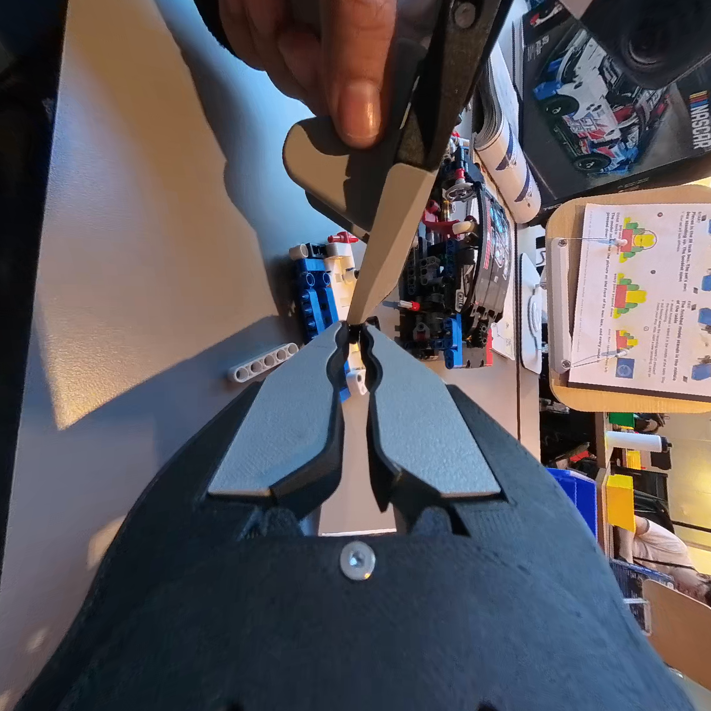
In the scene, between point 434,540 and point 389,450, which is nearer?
point 434,540

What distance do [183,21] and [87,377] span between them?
0.16 meters

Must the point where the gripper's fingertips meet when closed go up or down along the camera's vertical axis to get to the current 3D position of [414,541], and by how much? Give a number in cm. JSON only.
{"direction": "down", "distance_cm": 4.7}

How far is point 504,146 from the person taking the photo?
39.1 cm

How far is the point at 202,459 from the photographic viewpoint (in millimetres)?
71

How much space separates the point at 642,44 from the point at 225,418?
20.5 cm

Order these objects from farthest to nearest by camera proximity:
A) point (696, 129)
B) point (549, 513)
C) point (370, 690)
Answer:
1. point (696, 129)
2. point (549, 513)
3. point (370, 690)

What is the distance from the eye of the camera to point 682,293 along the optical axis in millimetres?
445

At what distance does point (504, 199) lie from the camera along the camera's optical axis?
0.48 metres

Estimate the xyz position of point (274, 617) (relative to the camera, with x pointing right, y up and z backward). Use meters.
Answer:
(-0.012, -0.038, -0.043)

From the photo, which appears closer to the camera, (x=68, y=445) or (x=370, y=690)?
(x=370, y=690)

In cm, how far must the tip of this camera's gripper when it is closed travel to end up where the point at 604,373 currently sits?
50.1

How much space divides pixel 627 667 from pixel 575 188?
69.4cm

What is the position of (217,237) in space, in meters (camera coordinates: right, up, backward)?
(-0.066, 0.057, -0.144)

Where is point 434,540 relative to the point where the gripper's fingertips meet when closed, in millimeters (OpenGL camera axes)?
(14, -47, 100)

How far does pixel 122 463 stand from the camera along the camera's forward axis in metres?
0.11

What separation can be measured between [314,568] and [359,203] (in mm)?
115

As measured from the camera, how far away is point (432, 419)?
8.3cm

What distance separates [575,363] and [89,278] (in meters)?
0.57

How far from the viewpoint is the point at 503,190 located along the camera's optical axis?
1.478 ft

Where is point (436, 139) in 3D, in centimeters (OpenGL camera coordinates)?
(2.6, 6.8, -9.4)

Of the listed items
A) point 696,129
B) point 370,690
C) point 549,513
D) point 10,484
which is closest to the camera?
point 370,690

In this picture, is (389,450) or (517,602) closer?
(517,602)

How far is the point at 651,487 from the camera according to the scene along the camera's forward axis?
266.9cm

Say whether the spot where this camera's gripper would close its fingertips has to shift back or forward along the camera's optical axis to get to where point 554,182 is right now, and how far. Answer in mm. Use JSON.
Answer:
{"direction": "forward", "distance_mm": 403}

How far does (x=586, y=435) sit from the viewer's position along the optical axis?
1620 millimetres

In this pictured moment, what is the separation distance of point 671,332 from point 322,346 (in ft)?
1.94
